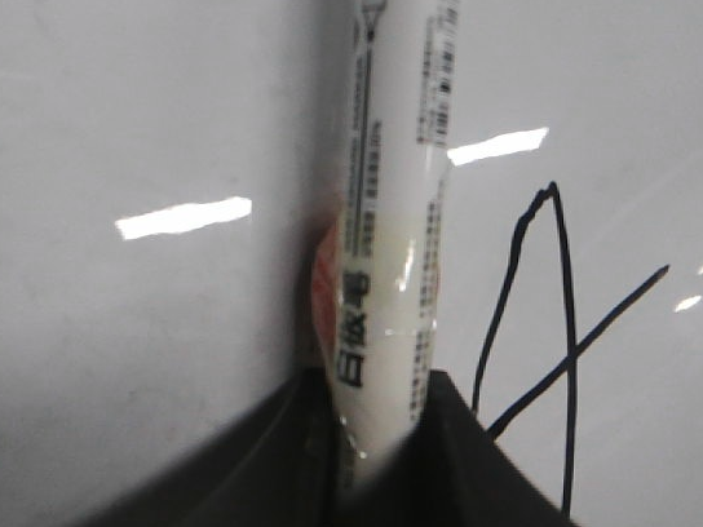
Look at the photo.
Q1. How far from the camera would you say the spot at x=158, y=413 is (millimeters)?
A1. 99mm.

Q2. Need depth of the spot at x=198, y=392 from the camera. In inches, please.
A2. It's roughly 4.0in from the lens.

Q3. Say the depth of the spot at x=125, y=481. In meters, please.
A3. Somewhere near 0.100m.

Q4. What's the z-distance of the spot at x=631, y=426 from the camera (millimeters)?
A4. 173mm, roughly.

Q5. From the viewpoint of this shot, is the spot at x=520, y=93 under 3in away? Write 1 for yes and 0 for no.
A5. 0

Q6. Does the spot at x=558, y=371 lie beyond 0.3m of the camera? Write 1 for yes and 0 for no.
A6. 0

